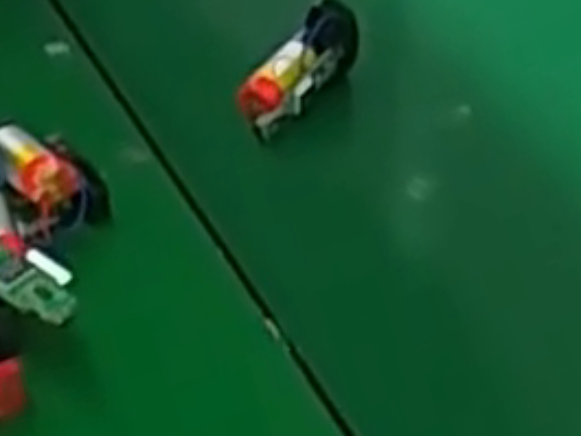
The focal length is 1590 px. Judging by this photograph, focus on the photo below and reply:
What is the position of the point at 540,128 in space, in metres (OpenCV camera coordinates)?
(0.135, -0.049, 0.862)

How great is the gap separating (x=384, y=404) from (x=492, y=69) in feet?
0.64

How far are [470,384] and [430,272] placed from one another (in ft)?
0.22

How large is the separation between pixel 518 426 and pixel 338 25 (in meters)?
0.39

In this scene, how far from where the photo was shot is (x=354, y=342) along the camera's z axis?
2.896 feet

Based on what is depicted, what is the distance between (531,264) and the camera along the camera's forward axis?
0.87 m

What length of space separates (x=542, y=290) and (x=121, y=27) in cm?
27.2

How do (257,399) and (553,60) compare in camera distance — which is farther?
(553,60)

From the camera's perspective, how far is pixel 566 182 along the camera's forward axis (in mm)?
865

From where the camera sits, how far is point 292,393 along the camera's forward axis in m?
0.71

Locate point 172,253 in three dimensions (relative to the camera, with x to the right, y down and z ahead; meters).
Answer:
(-0.052, 0.015, 0.689)

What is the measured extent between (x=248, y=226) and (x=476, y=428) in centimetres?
17.1

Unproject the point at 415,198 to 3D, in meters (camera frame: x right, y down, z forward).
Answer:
(0.069, -0.011, 0.880)

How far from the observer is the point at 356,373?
88.5cm

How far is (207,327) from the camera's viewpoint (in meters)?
0.70

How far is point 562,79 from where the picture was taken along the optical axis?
2.782 ft

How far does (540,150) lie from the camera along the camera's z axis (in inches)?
34.04

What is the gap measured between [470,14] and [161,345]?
0.27m

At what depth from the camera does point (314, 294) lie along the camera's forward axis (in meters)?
0.88
